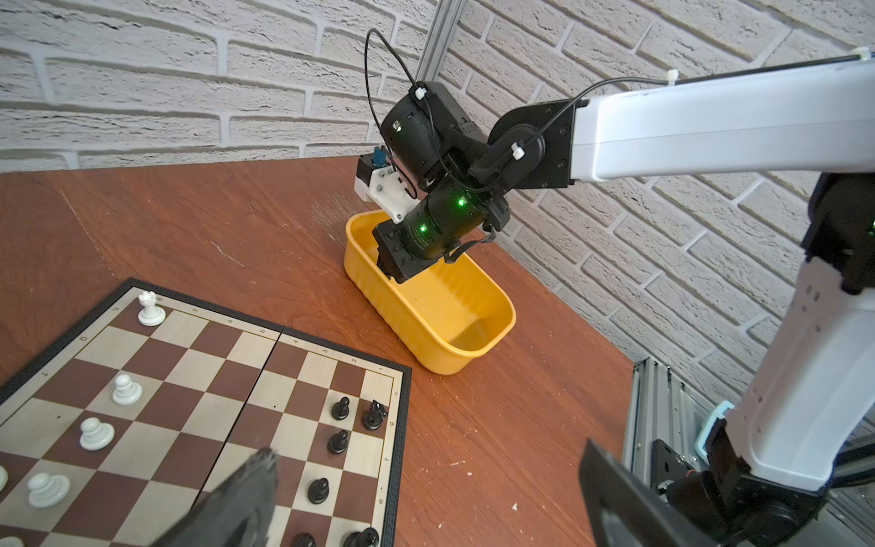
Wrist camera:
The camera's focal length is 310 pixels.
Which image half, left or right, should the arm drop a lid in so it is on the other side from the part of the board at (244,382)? right
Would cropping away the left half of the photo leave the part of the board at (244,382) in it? no
